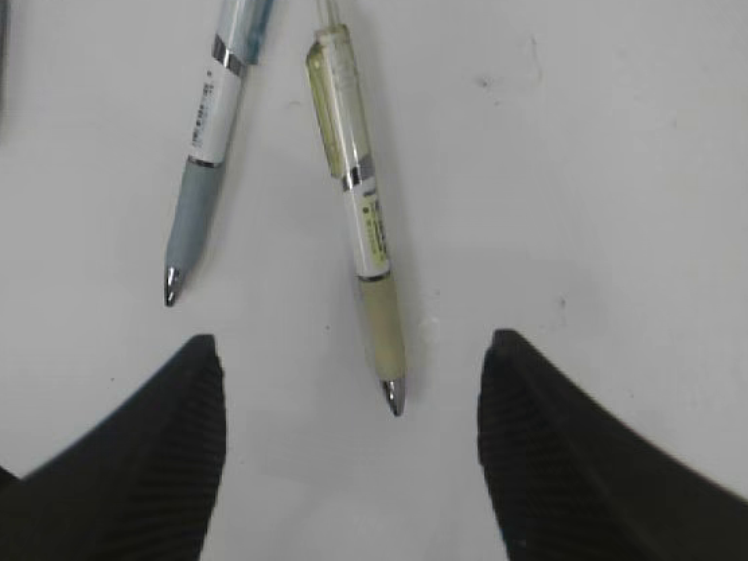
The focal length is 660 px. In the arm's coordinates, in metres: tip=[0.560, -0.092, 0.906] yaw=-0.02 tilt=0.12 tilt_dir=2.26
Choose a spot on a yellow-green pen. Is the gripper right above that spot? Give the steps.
Yellow-green pen: pixel (355, 201)
Where the gripper would land: (369, 183)
Gap right in the picture ~ -0.004 m
Gap up in the picture ~ -0.005 m
Picture right, in the arm's axes = (cos(yaw), sin(yaw)) = (cos(-0.02), sin(-0.02)) = (1.000, -0.020)
Picture up, in the arm's axes = (-sin(yaw), cos(yaw)) = (0.020, 1.000)
Move = gap right * picture right + gap up * picture up = -0.004 * (1.000, -0.020) + (-0.005) * (0.020, 1.000) = (-0.004, -0.005) m
Goal = tip + move = (0.560, -0.092) + (-0.004, -0.005) = (0.556, -0.097) m
Distance to move = sqrt((-0.004)**2 + (-0.005)**2) = 0.006 m
Lined up (within 0.02 m)? 0.006 < 0.02, so yes
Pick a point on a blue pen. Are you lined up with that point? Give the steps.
Blue pen: pixel (221, 104)
Where the gripper would land: (369, 183)
Gap right in the picture ~ -0.049 m
Gap up in the picture ~ 0.026 m
Picture right, in the arm's axes = (cos(yaw), sin(yaw)) = (cos(-0.02), sin(-0.02)) = (1.000, -0.020)
Picture up, in the arm's axes = (-sin(yaw), cos(yaw)) = (0.020, 1.000)
Move = gap right * picture right + gap up * picture up = -0.049 * (1.000, -0.020) + 0.026 * (0.020, 1.000) = (-0.048, 0.027) m
Goal = tip + move = (0.560, -0.092) + (-0.048, 0.027) = (0.512, -0.065) m
Distance to move = sqrt((-0.048)**2 + 0.027**2) = 0.055 m
Lined up (within 0.02 m)? 0.055 >= 0.02, so no
